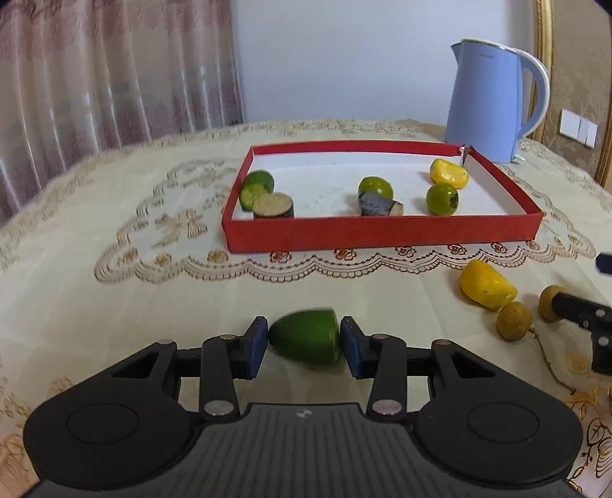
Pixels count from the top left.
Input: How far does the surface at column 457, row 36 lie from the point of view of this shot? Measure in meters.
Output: approx. 0.776 m
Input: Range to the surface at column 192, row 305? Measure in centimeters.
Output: approx. 19.2 cm
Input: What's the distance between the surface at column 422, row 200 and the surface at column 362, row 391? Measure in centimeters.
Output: approx. 22.8 cm
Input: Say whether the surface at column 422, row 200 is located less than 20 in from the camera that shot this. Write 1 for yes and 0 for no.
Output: 1
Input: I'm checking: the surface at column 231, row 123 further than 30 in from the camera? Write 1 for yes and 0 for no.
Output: 1
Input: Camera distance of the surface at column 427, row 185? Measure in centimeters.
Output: approx. 32.3 cm
